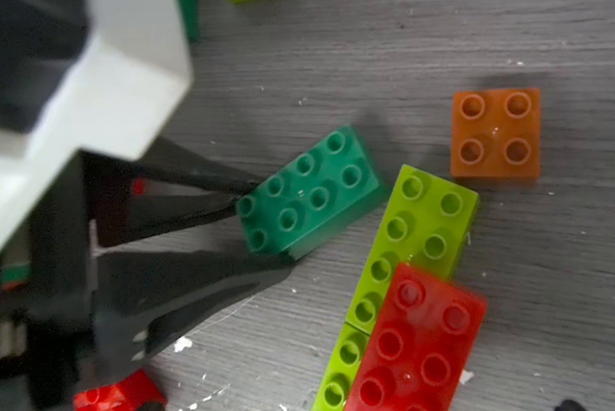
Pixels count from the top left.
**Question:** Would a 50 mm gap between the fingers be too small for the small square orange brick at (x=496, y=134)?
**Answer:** no

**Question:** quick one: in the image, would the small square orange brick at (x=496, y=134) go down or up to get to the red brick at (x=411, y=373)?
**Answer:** down

